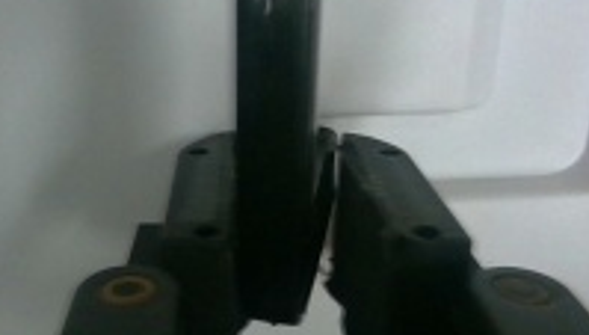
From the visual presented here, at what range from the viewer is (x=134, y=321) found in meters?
0.065

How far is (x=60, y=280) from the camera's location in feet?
0.385

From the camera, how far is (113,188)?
113 millimetres

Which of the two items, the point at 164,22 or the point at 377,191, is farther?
the point at 164,22

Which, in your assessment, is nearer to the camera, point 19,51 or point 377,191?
point 377,191

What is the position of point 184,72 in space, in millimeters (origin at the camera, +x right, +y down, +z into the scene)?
(-18, -16, 104)

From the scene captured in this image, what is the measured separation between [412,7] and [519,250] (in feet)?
0.164

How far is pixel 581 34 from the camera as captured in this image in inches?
4.34

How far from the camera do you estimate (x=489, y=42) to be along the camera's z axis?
10.8cm

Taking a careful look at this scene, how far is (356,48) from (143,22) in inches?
1.40

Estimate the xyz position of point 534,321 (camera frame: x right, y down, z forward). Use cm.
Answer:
(2.4, 1.6, 6.8)

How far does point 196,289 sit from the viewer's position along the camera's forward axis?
0.072m

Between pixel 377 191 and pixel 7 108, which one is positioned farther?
pixel 7 108

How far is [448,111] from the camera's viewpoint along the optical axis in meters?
0.112

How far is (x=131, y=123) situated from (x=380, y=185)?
0.162 feet

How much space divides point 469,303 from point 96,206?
2.72 inches

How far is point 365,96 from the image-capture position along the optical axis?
10.3 cm

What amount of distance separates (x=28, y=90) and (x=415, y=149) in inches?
2.66

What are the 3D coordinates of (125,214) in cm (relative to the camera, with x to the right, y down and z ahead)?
(-3.0, 0.8, 11.2)

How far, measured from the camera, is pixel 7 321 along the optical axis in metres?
0.120

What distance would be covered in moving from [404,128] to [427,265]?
41mm
